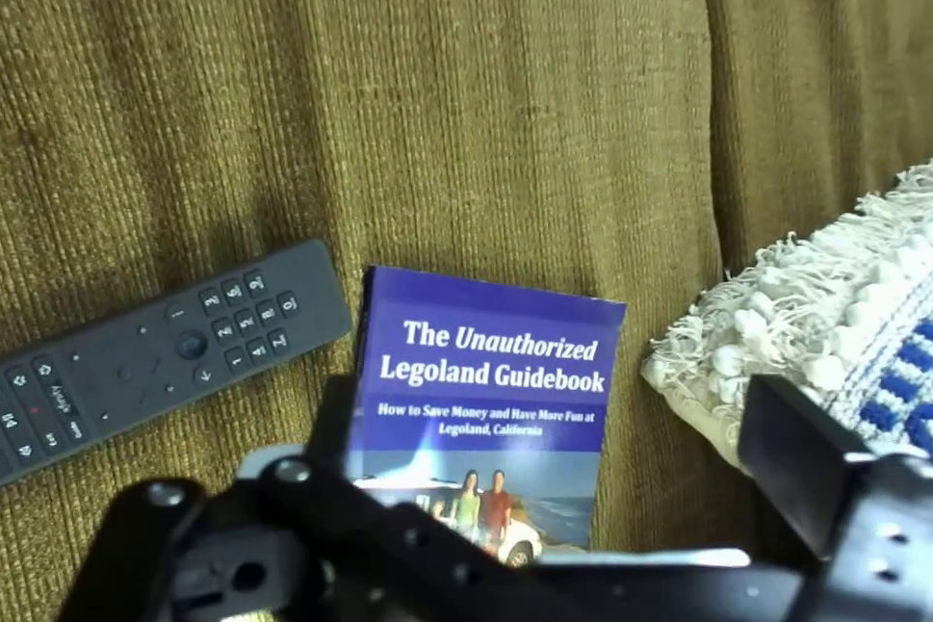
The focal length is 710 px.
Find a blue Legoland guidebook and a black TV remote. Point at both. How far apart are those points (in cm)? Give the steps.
Blue Legoland guidebook: at (482, 414), depth ≈ 36.5 cm
Black TV remote: at (111, 379), depth ≈ 27.3 cm
Difference across the image ≈ 15.4 cm
Depth difference = 36.5 - 27.3 = 9.2 cm
Total distance = sqrt(difference across the image^2 + depth difference^2) = sqrt(15.4^2 + 9.2^2) = 17.9 cm
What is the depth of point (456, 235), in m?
0.36
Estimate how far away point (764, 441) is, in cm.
15.0
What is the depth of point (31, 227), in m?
0.27
